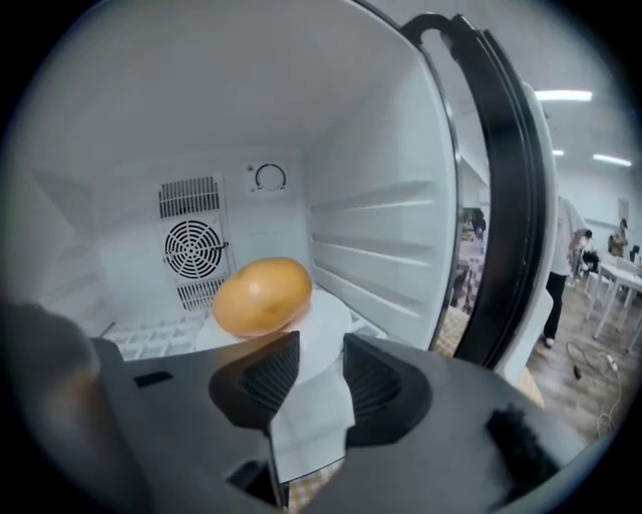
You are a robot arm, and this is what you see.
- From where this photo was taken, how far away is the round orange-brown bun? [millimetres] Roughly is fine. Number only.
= 105
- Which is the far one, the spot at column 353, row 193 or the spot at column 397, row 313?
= spot at column 353, row 193
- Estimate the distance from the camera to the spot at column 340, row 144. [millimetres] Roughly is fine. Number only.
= 129
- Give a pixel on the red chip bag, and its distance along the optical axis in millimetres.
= no red chip bag in view
